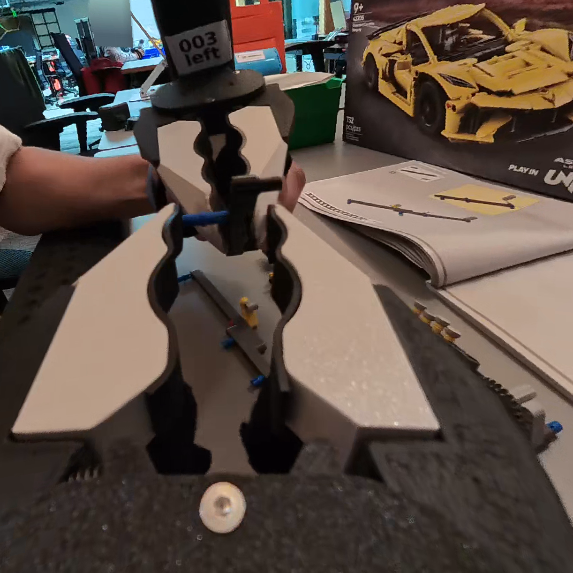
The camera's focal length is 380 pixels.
Operator: What's the depth to the point at (506,193)?
Robot: 44.0 centimetres
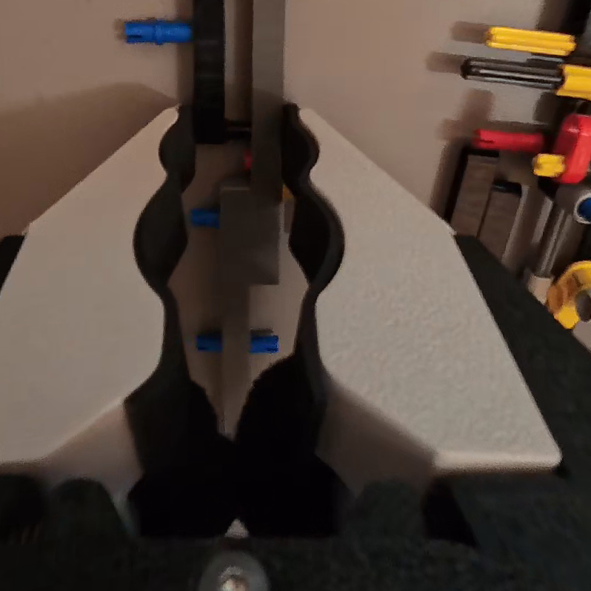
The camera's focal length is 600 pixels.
Operator: What's the depth to the point at (208,296)?
Robot: 17.5 centimetres
